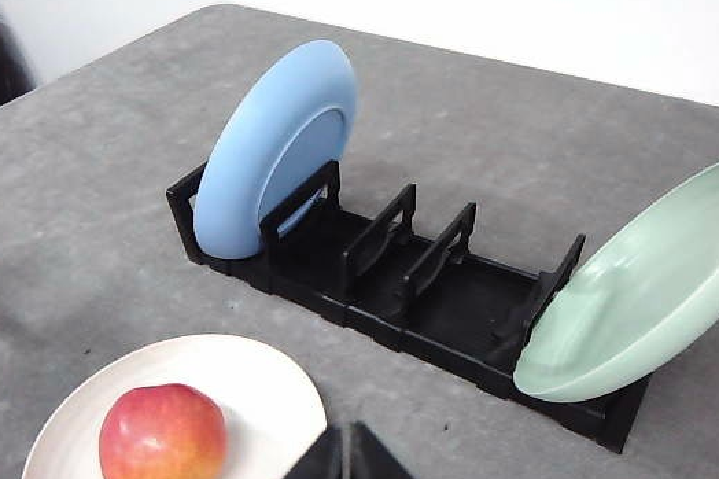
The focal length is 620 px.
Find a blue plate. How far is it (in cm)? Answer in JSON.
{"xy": [291, 125], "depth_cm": 44.6}
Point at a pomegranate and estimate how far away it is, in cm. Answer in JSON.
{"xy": [162, 434], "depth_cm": 37.6}
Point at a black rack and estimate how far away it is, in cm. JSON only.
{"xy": [452, 308], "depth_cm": 50.6}
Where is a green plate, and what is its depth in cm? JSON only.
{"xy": [675, 269], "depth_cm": 41.1}
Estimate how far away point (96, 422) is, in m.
0.450
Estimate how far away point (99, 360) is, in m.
0.509
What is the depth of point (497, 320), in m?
0.493
